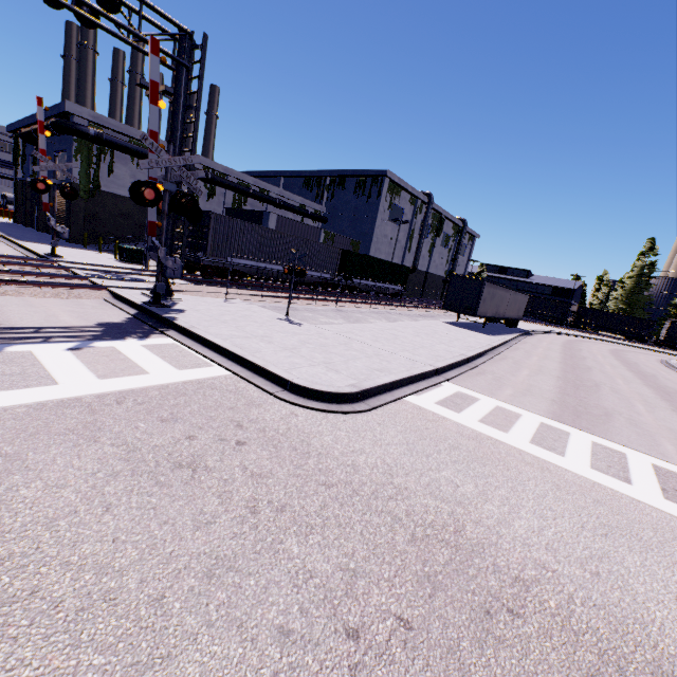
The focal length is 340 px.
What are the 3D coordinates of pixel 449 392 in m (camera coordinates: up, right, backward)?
(-1.48, 3.01, -9.23)

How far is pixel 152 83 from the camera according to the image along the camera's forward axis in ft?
31.4

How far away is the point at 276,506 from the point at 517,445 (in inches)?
202

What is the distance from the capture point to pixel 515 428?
757cm

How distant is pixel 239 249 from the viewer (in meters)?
21.7

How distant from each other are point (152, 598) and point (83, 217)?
117ft

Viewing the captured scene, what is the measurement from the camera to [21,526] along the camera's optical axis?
2932mm

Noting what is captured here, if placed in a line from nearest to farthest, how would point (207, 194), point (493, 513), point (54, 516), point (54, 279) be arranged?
point (54, 516) < point (493, 513) < point (54, 279) < point (207, 194)

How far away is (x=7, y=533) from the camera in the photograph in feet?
9.32

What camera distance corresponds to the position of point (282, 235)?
24094mm

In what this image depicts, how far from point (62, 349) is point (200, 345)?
2.76m

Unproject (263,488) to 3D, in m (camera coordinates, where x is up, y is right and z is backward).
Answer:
(-1.78, -0.89, -4.02)

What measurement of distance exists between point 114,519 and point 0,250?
77.1 ft

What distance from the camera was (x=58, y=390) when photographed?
5.26 metres

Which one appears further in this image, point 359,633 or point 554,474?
point 554,474

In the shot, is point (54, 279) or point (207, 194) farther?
point (207, 194)

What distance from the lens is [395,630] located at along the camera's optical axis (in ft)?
8.82

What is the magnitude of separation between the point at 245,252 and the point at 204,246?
2733mm

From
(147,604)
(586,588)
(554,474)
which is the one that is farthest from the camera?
(554,474)

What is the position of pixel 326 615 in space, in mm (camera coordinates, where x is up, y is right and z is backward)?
(-2211, -97, -2705)

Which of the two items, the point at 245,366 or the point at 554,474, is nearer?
the point at 554,474

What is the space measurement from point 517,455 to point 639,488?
2.05 meters

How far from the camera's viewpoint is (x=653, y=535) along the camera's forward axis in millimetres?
4637
